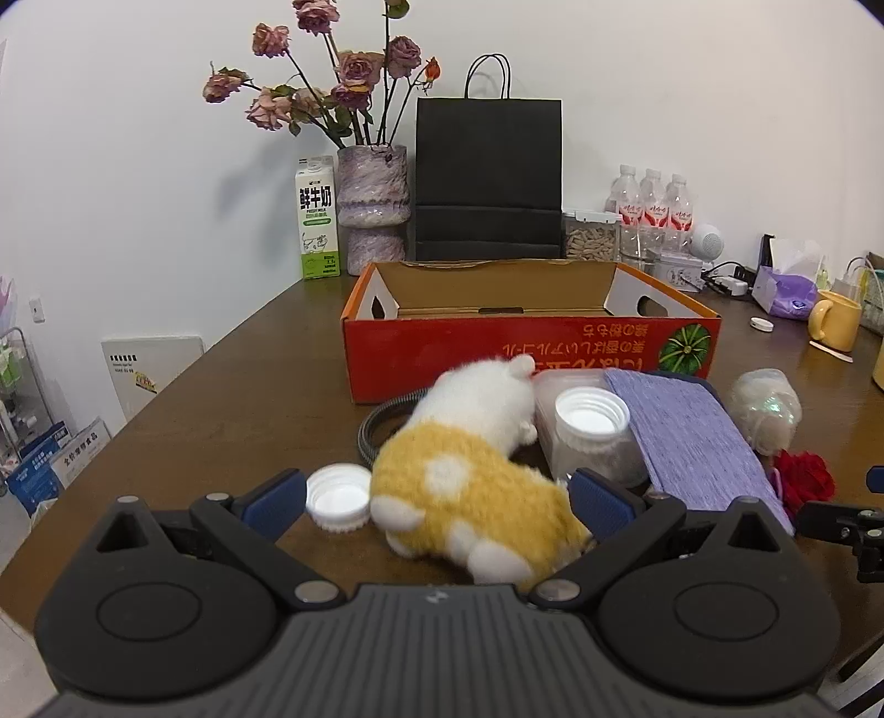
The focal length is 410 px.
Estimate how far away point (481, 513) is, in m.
0.156
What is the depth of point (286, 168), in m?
0.752
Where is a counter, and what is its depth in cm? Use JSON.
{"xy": [232, 419], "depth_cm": 30.7}
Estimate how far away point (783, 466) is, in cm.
18.8
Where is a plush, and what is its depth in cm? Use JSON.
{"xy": [470, 474], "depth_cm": 16.9}
